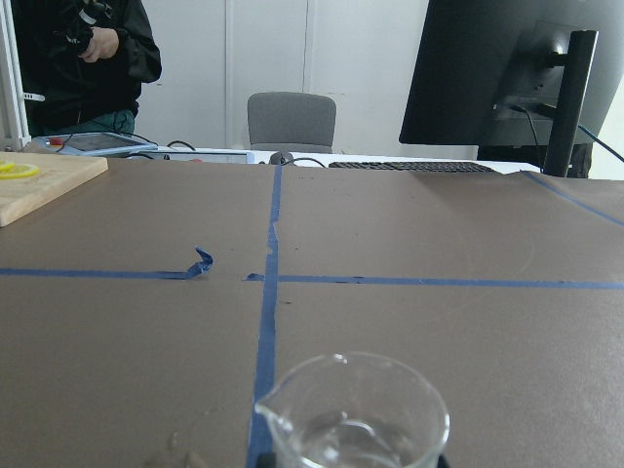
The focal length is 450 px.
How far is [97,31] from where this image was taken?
1.38 meters

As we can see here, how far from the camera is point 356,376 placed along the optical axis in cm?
21.3

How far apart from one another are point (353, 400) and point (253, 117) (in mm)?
2108

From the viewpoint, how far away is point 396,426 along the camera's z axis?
0.19 m

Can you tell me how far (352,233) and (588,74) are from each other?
58.3cm

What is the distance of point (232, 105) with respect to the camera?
8.160 feet

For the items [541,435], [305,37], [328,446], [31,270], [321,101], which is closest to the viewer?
[328,446]

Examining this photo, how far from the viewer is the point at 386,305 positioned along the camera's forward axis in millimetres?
310

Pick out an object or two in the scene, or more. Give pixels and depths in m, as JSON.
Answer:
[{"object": "cup", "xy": [356, 420], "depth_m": 0.190}]

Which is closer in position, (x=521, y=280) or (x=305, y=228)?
(x=521, y=280)

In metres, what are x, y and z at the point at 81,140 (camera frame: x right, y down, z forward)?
(-0.612, -0.242, 1.189)

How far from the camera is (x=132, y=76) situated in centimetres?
157.7

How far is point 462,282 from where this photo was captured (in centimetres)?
35.3

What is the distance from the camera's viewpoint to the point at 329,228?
45.1cm

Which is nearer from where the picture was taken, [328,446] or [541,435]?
[328,446]

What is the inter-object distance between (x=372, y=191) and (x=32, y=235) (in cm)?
38.6

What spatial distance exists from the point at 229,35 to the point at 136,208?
216.2cm

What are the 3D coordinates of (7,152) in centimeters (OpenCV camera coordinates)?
(-40.9, -10.7, 60.1)
